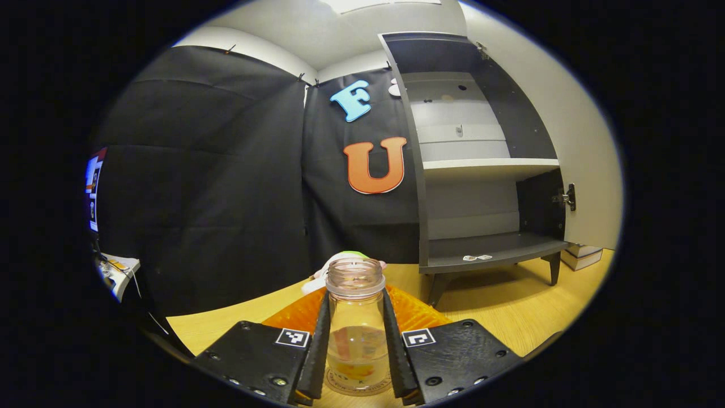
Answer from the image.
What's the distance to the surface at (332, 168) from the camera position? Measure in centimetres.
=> 86.0 centimetres
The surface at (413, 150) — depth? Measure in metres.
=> 0.296 metres
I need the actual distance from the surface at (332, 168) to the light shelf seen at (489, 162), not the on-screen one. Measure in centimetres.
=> 72.3 centimetres
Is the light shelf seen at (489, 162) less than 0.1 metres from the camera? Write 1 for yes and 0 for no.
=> 0
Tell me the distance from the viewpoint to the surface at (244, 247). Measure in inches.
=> 25.8 inches
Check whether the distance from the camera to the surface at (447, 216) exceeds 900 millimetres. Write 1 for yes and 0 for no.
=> 0
